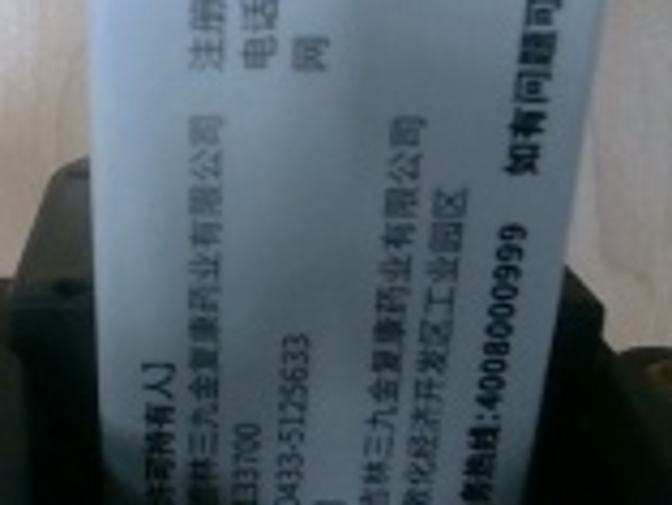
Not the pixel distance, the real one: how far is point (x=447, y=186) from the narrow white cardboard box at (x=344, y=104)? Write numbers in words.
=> one centimetre
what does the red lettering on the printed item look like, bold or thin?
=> The lettering is dark, not red; some is bold, some thinner.
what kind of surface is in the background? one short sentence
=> It's a light surface that looks like wood grain.
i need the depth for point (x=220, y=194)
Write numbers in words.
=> seven centimetres
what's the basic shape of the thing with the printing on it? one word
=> Rectangular
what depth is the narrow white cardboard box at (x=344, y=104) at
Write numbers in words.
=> six centimetres
